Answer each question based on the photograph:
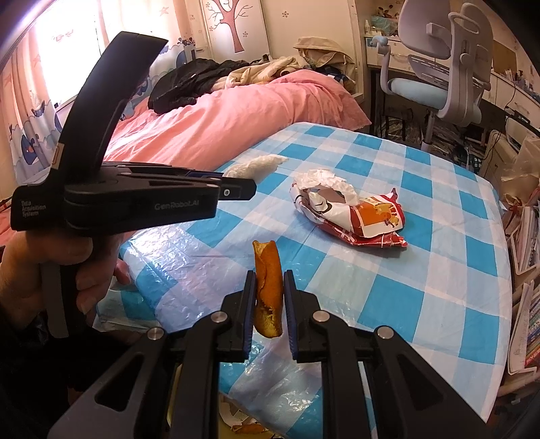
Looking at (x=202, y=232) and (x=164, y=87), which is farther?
(x=164, y=87)

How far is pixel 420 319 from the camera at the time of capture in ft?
0.441

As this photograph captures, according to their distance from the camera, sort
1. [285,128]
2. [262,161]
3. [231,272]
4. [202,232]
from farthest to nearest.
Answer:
[285,128]
[202,232]
[231,272]
[262,161]

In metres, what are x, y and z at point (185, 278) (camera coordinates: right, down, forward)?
(-0.090, 0.054, 0.203)

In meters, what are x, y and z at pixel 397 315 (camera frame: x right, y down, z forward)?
(0.111, 0.077, 0.144)

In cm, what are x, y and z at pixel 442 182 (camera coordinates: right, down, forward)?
(29.3, -7.6, 25.6)

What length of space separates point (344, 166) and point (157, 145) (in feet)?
1.238

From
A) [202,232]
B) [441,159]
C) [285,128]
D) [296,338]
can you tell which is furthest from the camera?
[285,128]

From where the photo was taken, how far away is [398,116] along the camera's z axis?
1.123 meters

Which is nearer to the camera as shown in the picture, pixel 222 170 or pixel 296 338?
pixel 296 338

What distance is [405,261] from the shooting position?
181mm

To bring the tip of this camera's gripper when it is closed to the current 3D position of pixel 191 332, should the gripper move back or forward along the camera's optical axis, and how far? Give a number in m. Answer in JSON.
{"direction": "back", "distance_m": 0.065}

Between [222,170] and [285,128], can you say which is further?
[285,128]

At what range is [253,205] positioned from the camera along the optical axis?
0.275 m

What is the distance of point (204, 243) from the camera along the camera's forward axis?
23.6 centimetres

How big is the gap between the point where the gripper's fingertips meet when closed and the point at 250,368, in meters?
0.075

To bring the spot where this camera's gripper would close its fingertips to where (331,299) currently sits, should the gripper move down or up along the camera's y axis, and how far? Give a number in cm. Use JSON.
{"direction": "down", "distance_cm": 2.7}

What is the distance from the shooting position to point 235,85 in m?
0.750

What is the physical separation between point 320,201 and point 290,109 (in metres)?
0.409

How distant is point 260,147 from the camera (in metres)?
0.398

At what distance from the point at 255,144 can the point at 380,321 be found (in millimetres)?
392

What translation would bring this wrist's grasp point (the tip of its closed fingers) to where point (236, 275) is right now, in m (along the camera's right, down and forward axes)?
(-0.034, 0.011, 0.072)

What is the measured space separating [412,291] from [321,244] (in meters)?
0.109

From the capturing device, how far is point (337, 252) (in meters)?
0.205

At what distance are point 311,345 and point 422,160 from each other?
0.408 metres

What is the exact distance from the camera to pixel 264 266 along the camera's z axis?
0.117 metres

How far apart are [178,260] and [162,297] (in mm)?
50
